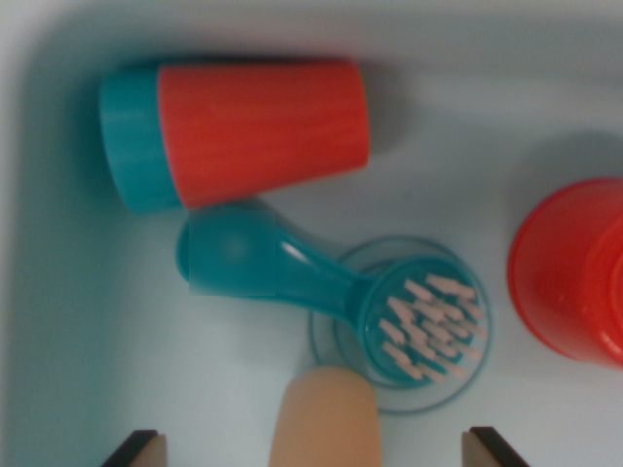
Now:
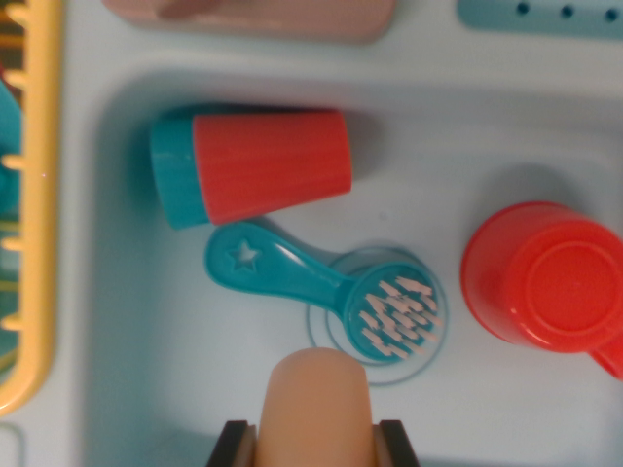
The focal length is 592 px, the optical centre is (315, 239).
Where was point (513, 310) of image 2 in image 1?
[592, 320]
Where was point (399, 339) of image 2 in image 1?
[432, 356]
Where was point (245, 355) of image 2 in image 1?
[233, 376]
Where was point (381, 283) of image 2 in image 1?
[407, 283]
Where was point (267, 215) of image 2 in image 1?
[258, 196]
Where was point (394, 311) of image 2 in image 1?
[425, 320]
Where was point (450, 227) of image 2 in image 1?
[493, 211]
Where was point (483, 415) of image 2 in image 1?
[535, 451]
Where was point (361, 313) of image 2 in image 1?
[382, 323]
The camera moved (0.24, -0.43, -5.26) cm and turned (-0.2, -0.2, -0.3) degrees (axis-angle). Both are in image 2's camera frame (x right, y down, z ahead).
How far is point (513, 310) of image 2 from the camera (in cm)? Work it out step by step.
Same point in image 1: (592, 320)
Lens distortion: small
Without the rotation = (592, 320) rotated by (0.2, 0.2, 0.3) degrees = (594, 319)
Parallax in x = 594 - 513 = 81 px
Pixels from centre = 594 - 315 = 279 px
Depth = (focal length × move right - pixels from centre × move ahead) / parallax = (592 × 0.24 - 279 × (-5.26)) / 81 = (142.08 - (-1467.54)) / 81 = 1609.62 / 81 = 19.9 cm
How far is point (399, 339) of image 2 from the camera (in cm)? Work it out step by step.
Same point in image 1: (432, 356)
Lens distortion: small
Without the rotation = (432, 356) rotated by (0.2, 0.2, 0.3) degrees = (433, 355)
Parallax in x = 433 - 399 = 34 px
Pixels from centre = 433 - 315 = 118 px
Depth = (focal length × move right - pixels from centre × move ahead) / parallax = (592 × 0.24 - 118 × (-5.26)) / 34 = (142.08 - (-620.68)) / 34 = 762.76 / 34 = 22.4 cm
